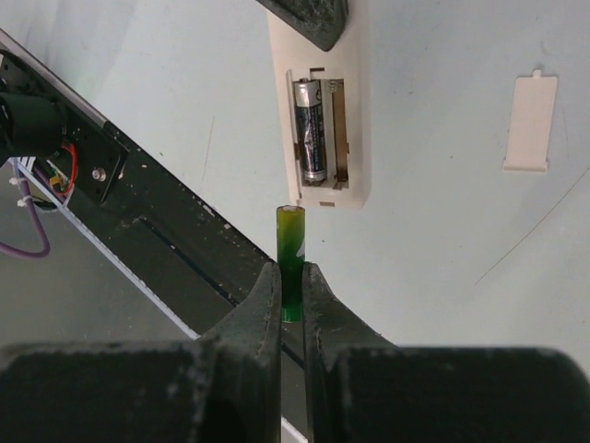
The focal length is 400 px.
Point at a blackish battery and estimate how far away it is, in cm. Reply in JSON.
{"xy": [310, 114], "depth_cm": 15.8}
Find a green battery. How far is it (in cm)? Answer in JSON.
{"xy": [290, 214], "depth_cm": 13.9}
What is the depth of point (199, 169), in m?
0.374
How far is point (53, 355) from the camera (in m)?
0.034
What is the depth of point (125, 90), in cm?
39.4
